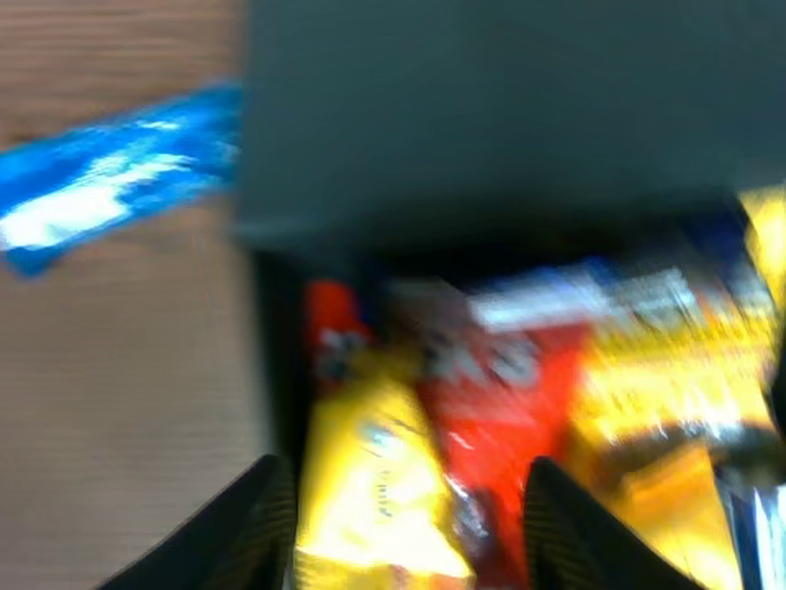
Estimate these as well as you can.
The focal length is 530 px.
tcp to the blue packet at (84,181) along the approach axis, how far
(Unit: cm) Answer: 12.3
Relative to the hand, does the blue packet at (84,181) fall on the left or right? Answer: left
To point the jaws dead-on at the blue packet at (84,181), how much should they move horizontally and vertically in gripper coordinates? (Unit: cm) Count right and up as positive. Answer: [-11.7, 2.5]
